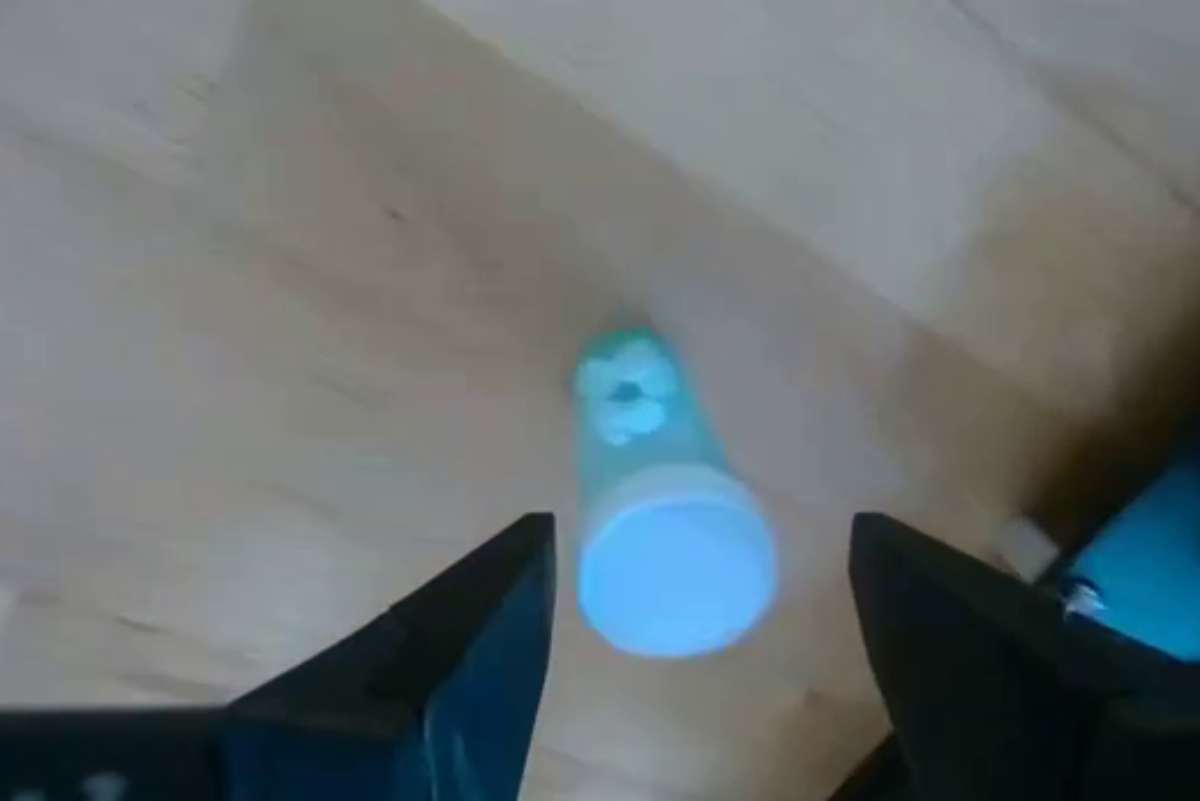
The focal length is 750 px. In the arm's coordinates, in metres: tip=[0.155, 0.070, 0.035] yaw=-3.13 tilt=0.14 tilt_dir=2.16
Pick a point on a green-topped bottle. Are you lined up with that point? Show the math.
Green-topped bottle: pixel (663, 520)
Spot straight below the gripper: (720, 533)
Offset right in the image ≈ -0.010 m
Offset up in the image ≈ 0.011 m
Image right, in the arm's axes = (cos(yaw), sin(yaw)) = (cos(-3.13), sin(-3.13)) = (-1.000, -0.012)
Image up, in the arm's axes = (-sin(yaw), cos(yaw)) = (0.012, -1.000)
Move = offset right * image right + offset up * image up = -0.010 * (-1.000, -0.012) + 0.011 * (0.012, -1.000) = (0.010, -0.011) m
Target = tip + move = (0.155, 0.070) + (0.010, -0.011) = (0.165, 0.059) m
Length of the move = sqrt(0.010^2 + (-0.011)^2) = 0.015 m
Lined up (within 0.02 m)? 0.015 < 0.02, so yes
